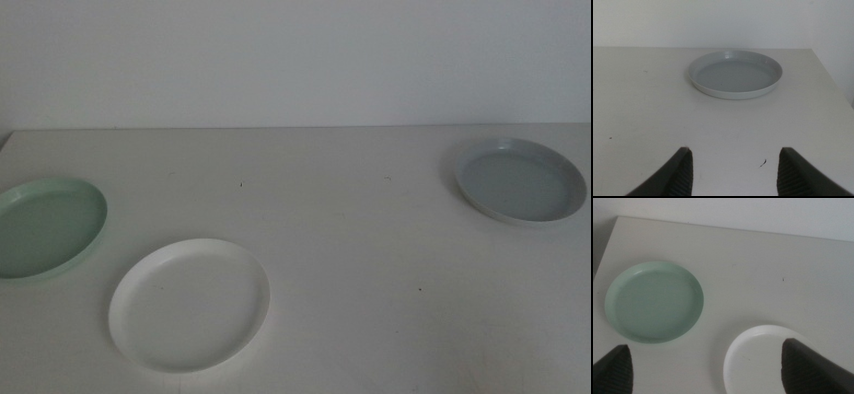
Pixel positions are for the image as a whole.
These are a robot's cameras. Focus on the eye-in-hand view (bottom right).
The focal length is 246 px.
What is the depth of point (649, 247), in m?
0.57
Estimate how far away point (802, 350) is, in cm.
9.9
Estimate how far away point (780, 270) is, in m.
0.56
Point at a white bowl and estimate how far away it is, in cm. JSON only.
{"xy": [766, 358], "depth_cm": 44.0}
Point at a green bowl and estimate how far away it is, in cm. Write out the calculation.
Location: (654, 301)
Endpoints: (605, 302), (703, 302)
Size in the image = 703 - 605 = 98 px
Actual size ≈ 18.5 cm
Distance from the camera = focal length · actual size / size in the image = 246 · 18.5 / 98 = 46.4 cm
